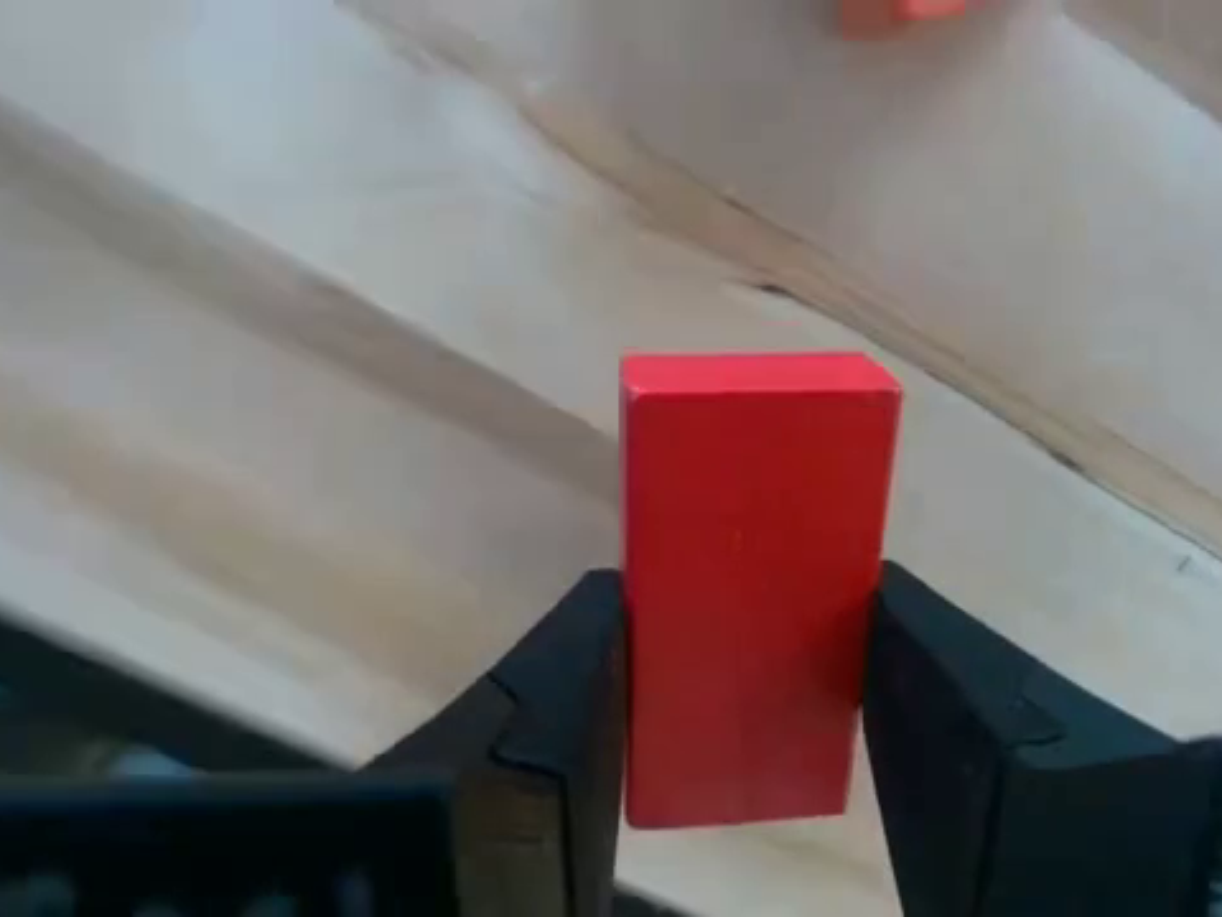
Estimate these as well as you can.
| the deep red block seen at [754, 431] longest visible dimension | 2.3 inches. |
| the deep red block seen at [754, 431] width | 1.1 inches. |
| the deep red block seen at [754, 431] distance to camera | 3.4 inches. |
